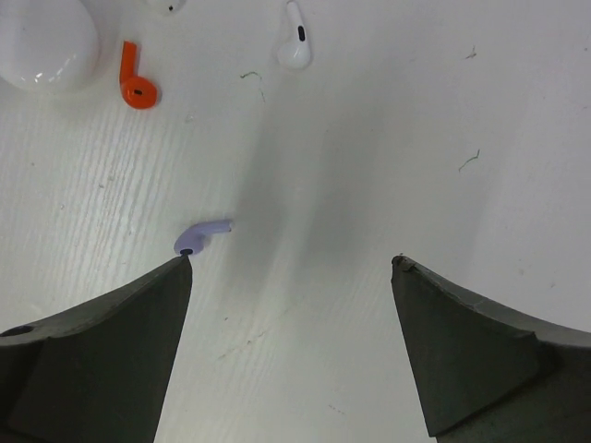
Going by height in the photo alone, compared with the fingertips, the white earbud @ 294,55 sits higher.
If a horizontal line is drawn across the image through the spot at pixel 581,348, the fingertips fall above it.
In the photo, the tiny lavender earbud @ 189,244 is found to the left of the gripper.
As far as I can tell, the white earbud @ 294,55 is 7.0 inches from the camera.
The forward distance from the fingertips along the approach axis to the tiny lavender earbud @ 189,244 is 1.2 inches.
